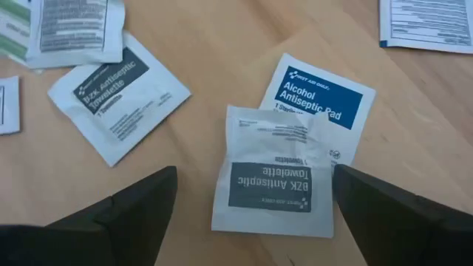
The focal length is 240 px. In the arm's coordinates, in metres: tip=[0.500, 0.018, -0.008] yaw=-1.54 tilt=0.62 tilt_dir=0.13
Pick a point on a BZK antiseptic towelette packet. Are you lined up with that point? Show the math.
BZK antiseptic towelette packet: pixel (271, 175)
Going straight down, the gripper lands at: (257, 174)
Gap right in the image ≈ 0.006 m
Gap up in the image ≈ 0.000 m
Image right, in the arm's axes = (cos(yaw), sin(yaw)) = (cos(-1.54), sin(-1.54)) = (0.031, -1.000)
Image up, in the arm's axes = (-sin(yaw), cos(yaw)) = (1.000, 0.031)
Move = gap right × image right + gap up × image up = 0.006 × (0.031, -1.000) + 0.000 × (1.000, 0.031) = (0.000, -0.006) m
Goal = tip + move = (0.500, 0.018) + (0.000, -0.006) = (0.500, 0.012) m
Distance to move = √(0.000² + (-0.006)²) = 0.006 m
Lined up (within 0.02 m)? 0.006 < 0.02, so yes
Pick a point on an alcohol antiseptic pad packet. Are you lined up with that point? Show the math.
Alcohol antiseptic pad packet: pixel (325, 91)
Going straight down, the gripper lands at: (257, 174)
Gap right in the image ≈ 0.035 m
Gap up in the image ≈ 0.041 m
Image right, in the arm's axes = (cos(yaw), sin(yaw)) = (cos(-1.54), sin(-1.54)) = (0.031, -1.000)
Image up, in the arm's axes = (-sin(yaw), cos(yaw)) = (1.000, 0.031)
Move = gap right × image right + gap up × image up = 0.035 × (0.031, -1.000) + 0.041 × (1.000, 0.031) = (0.042, -0.034) m
Goal = tip + move = (0.500, 0.018) + (0.042, -0.034) = (0.542, -0.016) m
Distance to move = √(0.042² + (-0.034)²) = 0.054 m
Lined up (within 0.02 m)? 0.054 ≥ 0.02, so no
